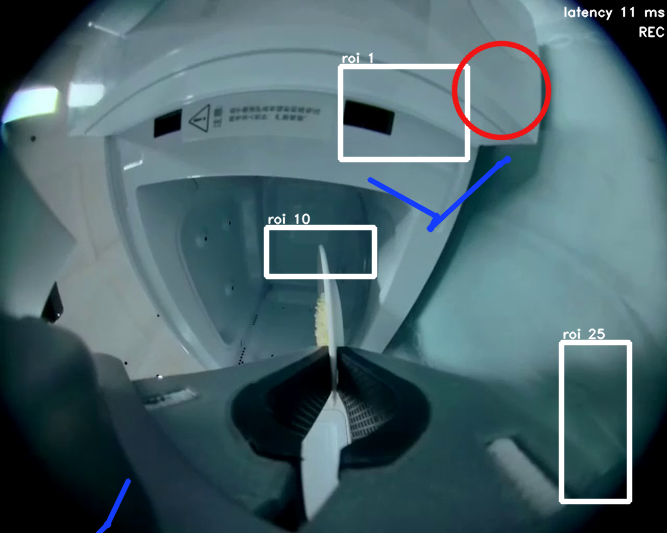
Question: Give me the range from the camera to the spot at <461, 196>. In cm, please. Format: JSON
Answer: {"estimate_cm": 6.5}

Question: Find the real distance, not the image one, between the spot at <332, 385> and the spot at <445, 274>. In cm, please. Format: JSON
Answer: {"estimate_cm": 11.3}

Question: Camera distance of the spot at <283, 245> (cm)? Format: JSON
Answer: {"estimate_cm": 33.0}

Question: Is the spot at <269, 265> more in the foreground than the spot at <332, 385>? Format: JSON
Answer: {"estimate": false}

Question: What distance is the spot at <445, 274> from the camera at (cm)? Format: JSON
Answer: {"estimate_cm": 9.8}

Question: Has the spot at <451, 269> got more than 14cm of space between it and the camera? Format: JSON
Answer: {"estimate": false}

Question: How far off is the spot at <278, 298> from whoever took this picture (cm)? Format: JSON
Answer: {"estimate_cm": 37.8}

